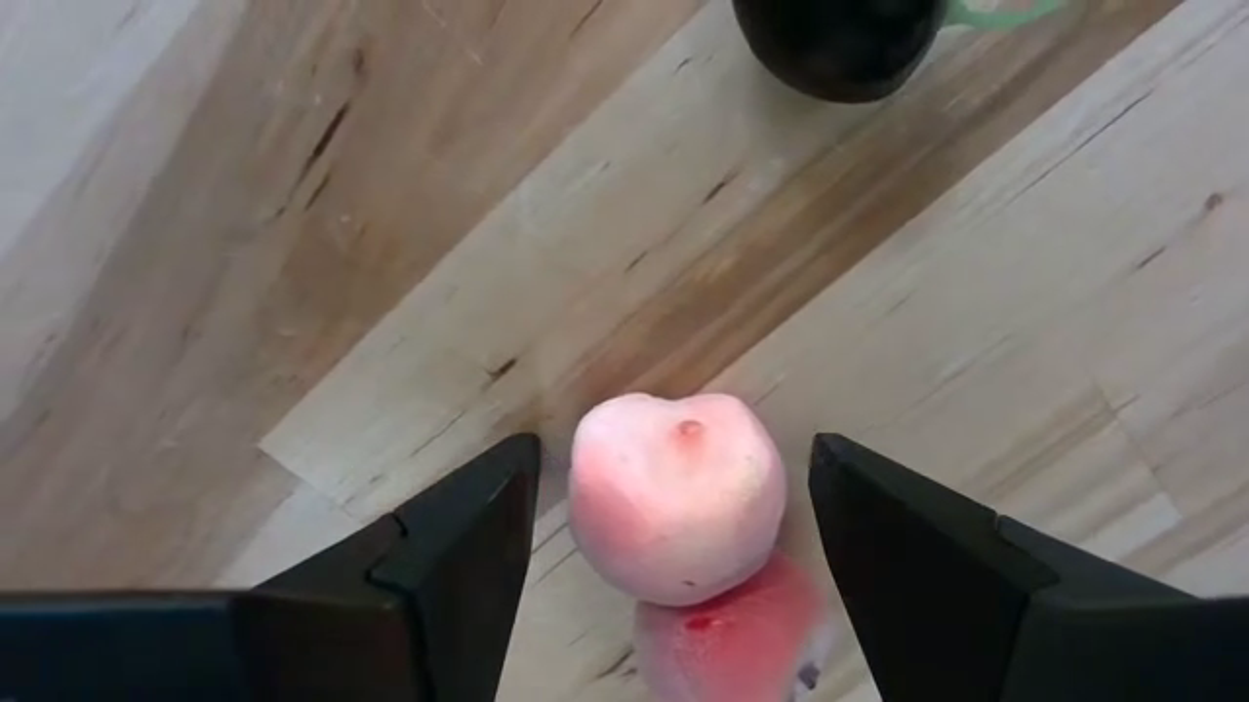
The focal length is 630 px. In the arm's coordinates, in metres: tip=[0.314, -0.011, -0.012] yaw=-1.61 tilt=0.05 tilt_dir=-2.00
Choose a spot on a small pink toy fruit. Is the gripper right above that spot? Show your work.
Small pink toy fruit: pixel (678, 494)
Spot straight below the gripper: (686, 466)
Error right in the picture: about -0.004 m
Error up in the picture: about 0.010 m (measured parallel to the ground, though from here the point appears below the landing spot)
Picture right, in the arm's axes = (cos(yaw), sin(yaw)) = (cos(-1.61), sin(-1.61)) = (-0.039, -0.999)
Picture up, in the arm's axes = (-sin(yaw), cos(yaw)) = (0.999, -0.039)
Move = error right * picture right + error up * picture up = -0.004 * (-0.039, -0.999) + 0.010 * (0.999, -0.039) = (0.010, 0.004) m
Goal = tip + move = (0.314, -0.011) + (0.010, 0.004) = (0.324, -0.007) m
Distance to move = sqrt(0.010^2 + 0.004^2) = 0.011 m
Lined up (within 0.02 m)? 0.011 < 0.02, so yes
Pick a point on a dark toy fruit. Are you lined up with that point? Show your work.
Dark toy fruit: pixel (840, 38)
Spot straight below the gripper: (686, 466)
Error right in the picture: about 0.013 m
Error up in the picture: about 0.065 m
Picture right, in the arm's axes = (cos(yaw), sin(yaw)) = (cos(-1.61), sin(-1.61)) = (-0.039, -0.999)
Picture up, in the arm's axes = (-sin(yaw), cos(yaw)) = (0.999, -0.039)
Move = error right * picture right + error up * picture up = 0.013 * (-0.039, -0.999) + 0.065 * (0.999, -0.039) = (0.064, -0.016) m
Goal = tip + move = (0.314, -0.011) + (0.064, -0.016) = (0.378, -0.027) m
Distance to move = sqrt(0.064^2 + (-0.016)^2) = 0.066 m
Lined up (within 0.02 m)? 0.066 >= 0.02, so no
